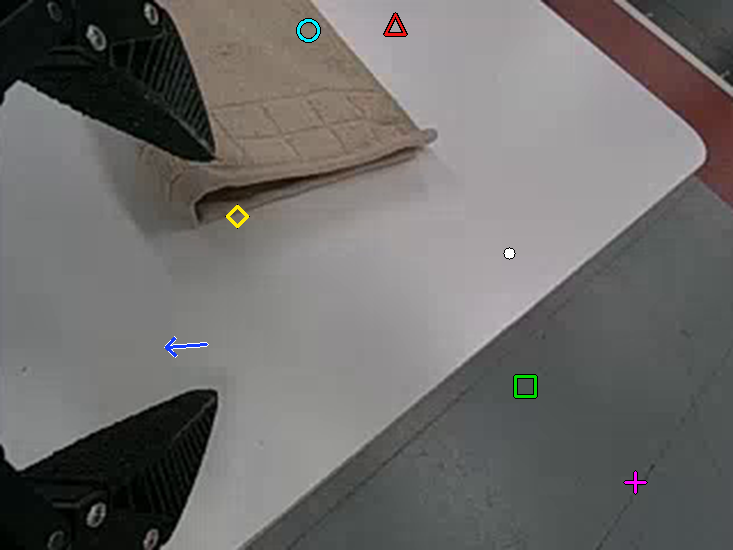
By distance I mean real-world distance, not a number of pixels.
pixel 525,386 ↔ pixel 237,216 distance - 107 centimeters
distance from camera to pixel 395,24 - 40 centimeters
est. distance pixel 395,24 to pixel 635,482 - 117 centimeters
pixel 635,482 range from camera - 112 centimeters
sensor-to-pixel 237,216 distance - 27 centimeters
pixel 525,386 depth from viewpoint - 119 centimeters
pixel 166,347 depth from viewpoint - 22 centimeters
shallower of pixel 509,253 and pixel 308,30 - Pixel 509,253
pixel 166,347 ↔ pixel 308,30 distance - 26 centimeters
